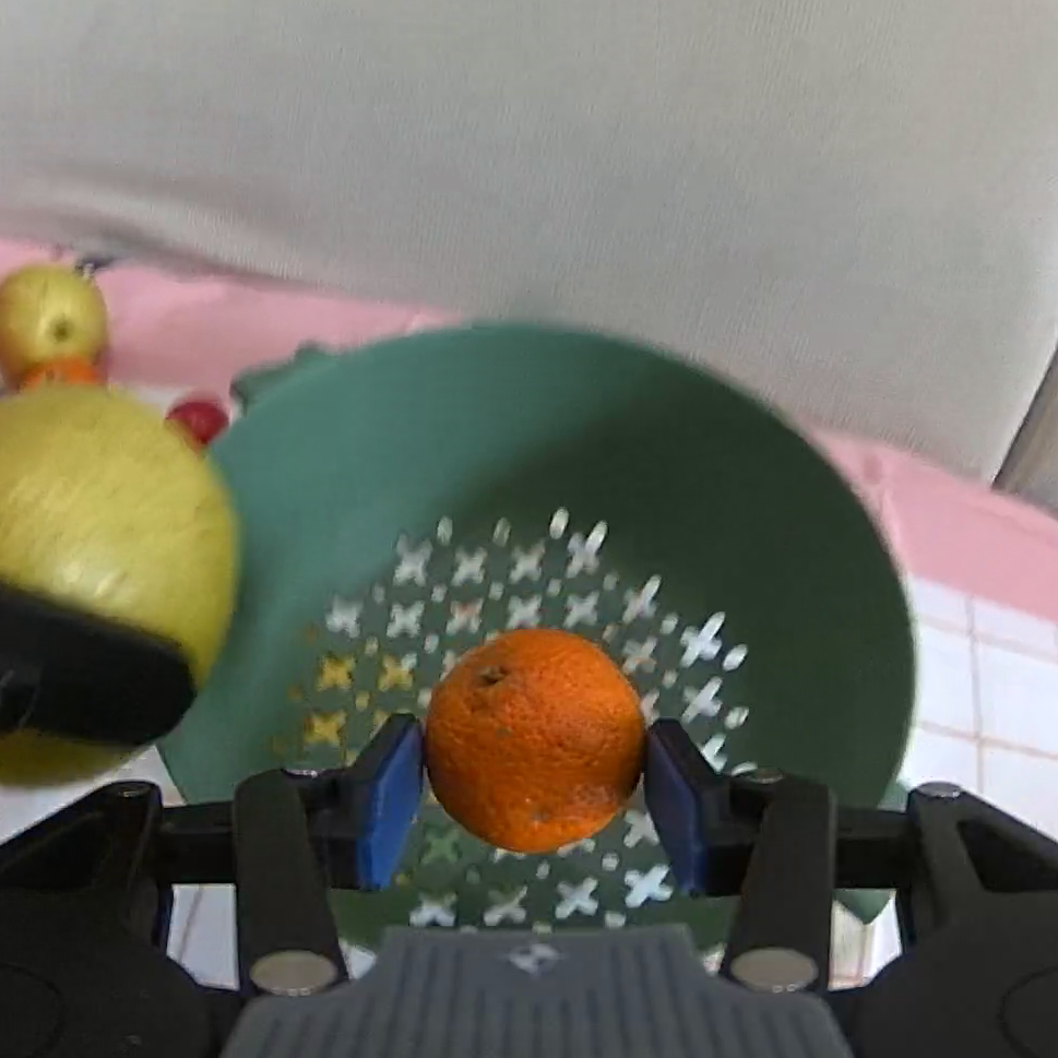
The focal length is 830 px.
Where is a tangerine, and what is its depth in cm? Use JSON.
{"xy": [536, 737], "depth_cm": 13.2}
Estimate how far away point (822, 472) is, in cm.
24.2
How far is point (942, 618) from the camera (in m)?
0.321
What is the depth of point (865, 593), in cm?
22.0
